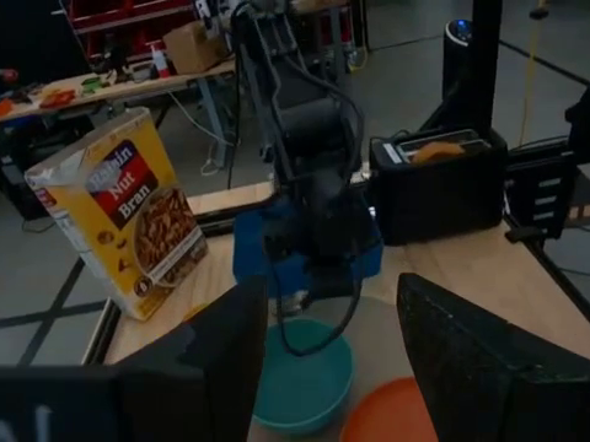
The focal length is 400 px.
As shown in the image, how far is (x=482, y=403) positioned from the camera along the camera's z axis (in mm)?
66

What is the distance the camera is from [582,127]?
80.2 centimetres

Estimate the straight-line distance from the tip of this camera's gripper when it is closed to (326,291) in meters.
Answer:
0.359

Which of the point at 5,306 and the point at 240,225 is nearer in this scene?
the point at 240,225

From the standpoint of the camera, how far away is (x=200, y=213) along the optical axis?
3.116 ft

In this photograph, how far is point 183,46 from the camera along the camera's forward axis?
2624 mm

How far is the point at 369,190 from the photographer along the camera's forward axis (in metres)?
0.754

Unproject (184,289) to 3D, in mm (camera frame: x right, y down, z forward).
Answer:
(-207, 129, 754)

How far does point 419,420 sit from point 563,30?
5.053 metres

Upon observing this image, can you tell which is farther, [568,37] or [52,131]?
[568,37]

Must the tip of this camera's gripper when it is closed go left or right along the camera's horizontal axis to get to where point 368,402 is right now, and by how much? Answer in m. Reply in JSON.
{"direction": "right", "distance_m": 0.076}

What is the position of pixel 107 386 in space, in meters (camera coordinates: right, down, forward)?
(-0.016, 0.014, 0.034)

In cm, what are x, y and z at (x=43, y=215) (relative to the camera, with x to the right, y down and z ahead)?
(-192.1, -4.2, 306.4)

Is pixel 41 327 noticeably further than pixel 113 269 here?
Yes

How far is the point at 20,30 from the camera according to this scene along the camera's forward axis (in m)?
3.317

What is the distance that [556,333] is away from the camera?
20.99 inches

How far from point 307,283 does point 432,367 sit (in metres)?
0.396

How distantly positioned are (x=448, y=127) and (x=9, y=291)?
2.621m

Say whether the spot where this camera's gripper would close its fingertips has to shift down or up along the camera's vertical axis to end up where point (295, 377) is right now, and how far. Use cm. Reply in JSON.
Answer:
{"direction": "down", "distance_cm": 19.3}

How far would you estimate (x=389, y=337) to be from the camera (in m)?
0.580

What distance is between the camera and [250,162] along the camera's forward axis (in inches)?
118.27

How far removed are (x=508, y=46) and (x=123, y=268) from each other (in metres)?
4.563

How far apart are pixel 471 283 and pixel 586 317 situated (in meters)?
0.158

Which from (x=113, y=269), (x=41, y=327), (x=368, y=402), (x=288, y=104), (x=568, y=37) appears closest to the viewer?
(x=288, y=104)

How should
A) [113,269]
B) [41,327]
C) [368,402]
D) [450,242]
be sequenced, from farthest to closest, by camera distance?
[41,327], [450,242], [113,269], [368,402]

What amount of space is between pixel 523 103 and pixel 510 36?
69.93 inches

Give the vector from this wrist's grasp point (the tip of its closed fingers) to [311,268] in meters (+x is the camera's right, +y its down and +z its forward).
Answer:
(0.007, 0.037, 0.369)
